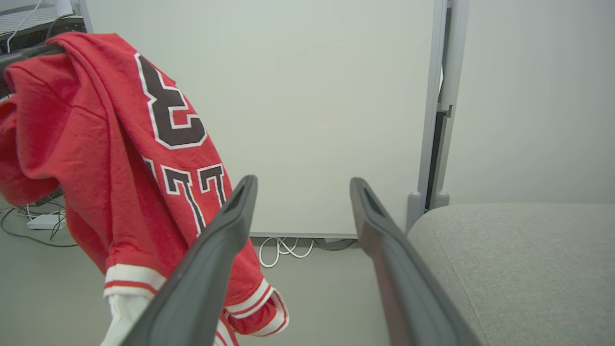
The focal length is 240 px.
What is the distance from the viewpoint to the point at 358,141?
0.70m

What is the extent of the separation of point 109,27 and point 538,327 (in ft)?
3.60

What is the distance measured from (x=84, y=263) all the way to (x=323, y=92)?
44.15 inches

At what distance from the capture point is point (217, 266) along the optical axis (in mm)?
69

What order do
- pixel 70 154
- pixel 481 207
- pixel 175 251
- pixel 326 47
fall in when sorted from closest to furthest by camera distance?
pixel 70 154 → pixel 175 251 → pixel 481 207 → pixel 326 47

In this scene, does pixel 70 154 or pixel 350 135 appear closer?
pixel 70 154

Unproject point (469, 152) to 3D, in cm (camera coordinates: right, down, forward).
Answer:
(47.7, -5.7, 67.1)

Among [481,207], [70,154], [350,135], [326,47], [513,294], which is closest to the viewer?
[70,154]

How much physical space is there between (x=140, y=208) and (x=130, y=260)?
0.03 m

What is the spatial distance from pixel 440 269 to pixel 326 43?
0.57 meters

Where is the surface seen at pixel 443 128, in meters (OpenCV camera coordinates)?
(0.392, -0.123, 0.657)

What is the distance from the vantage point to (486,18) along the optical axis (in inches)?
21.19

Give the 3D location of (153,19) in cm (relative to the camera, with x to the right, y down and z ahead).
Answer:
(-42.9, -42.9, 64.6)

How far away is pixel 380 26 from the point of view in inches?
22.88

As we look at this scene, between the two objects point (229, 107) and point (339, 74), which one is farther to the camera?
point (229, 107)

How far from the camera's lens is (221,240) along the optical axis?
2.95 inches

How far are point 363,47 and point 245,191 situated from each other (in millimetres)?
632

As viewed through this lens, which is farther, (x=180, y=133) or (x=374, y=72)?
(x=374, y=72)

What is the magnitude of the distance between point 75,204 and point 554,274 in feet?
1.55

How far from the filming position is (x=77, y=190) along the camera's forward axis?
0.439 ft

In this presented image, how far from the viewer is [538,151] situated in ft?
2.09

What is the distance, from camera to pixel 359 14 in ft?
1.89

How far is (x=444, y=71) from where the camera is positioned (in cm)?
61.1
